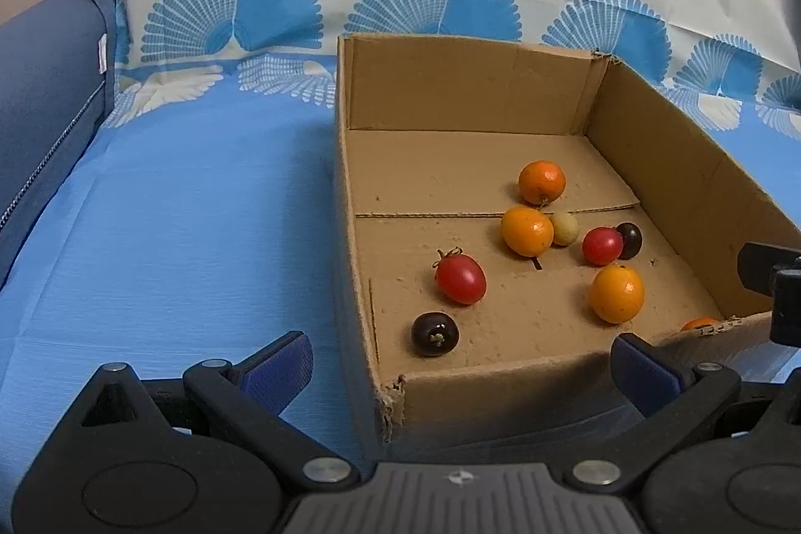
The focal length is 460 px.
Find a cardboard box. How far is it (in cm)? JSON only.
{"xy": [441, 121], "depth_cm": 46.4}
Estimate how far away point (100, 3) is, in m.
0.436
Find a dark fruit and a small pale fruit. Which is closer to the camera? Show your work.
Dark fruit: at (434, 330), depth ≈ 25.9 cm
Small pale fruit: at (564, 224), depth ≈ 35.5 cm
Depths: 25.9 < 35.5
Closer: dark fruit
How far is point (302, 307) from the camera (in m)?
0.313
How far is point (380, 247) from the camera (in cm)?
33.6
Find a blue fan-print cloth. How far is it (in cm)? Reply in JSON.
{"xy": [184, 243], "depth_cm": 33.7}
